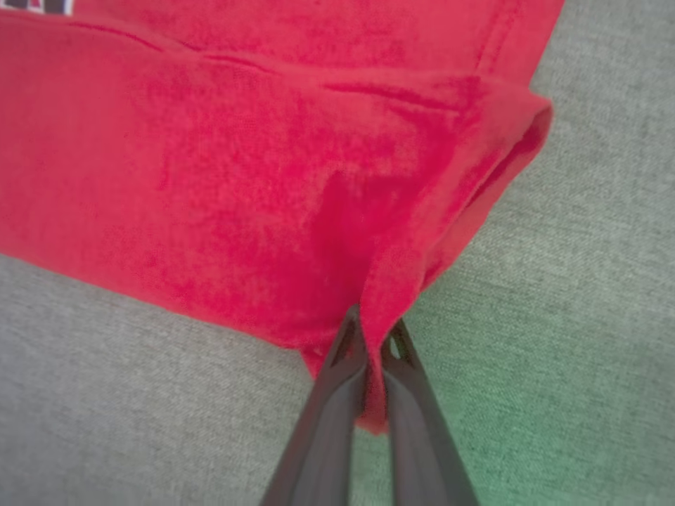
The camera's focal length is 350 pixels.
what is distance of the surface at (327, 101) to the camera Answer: 10.0 centimetres
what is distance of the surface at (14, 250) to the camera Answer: 12.0 centimetres
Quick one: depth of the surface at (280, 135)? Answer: 10.2 centimetres
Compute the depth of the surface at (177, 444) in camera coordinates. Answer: 10.9 centimetres
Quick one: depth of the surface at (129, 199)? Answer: 11.1 centimetres
